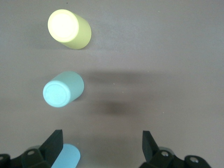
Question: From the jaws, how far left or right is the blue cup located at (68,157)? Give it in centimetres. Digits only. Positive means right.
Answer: -10.4

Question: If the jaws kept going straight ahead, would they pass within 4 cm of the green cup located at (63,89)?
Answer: nope

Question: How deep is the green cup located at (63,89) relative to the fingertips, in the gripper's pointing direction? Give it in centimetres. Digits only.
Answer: 10.7

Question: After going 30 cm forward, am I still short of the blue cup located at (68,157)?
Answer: nope

